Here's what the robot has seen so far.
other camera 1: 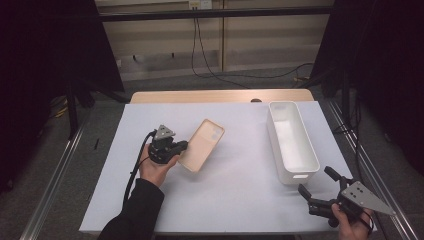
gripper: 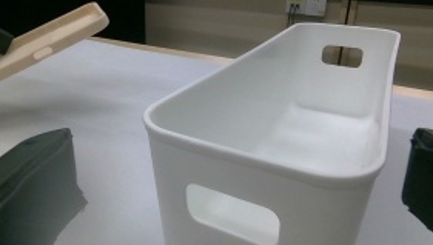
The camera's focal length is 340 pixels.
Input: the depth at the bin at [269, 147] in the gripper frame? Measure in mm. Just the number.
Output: 304
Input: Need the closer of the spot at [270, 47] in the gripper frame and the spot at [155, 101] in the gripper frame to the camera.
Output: spot at [270, 47] in the gripper frame
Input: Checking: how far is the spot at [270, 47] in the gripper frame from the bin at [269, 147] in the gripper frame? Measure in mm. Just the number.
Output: 89
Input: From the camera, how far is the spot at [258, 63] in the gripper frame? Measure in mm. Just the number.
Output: 256
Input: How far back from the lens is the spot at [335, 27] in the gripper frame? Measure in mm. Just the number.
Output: 342
